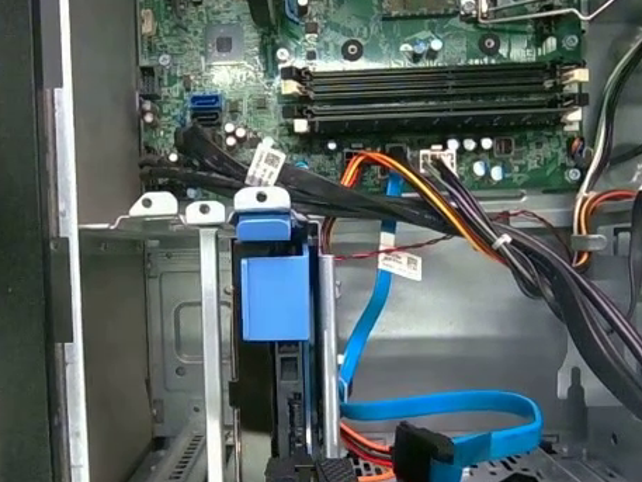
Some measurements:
The spot at (x=17, y=337) sits 155 mm from the camera.
Given the spot at (x=172, y=256) and the spot at (x=3, y=177), the farther one from the lens is the spot at (x=172, y=256).
The spot at (x=172, y=256) and the spot at (x=3, y=177) sit about 174 mm from each other.
The spot at (x=499, y=48) and the spot at (x=565, y=426) are 221 mm apart.
The real-world distance between the spot at (x=17, y=337) and the spot at (x=211, y=326) is approximately 58 mm.
Between the spot at (x=499, y=48) and the spot at (x=211, y=326), the greater distance from the camera belongs to the spot at (x=499, y=48).
The distance from the camera to the spot at (x=565, y=426) is 336 mm.
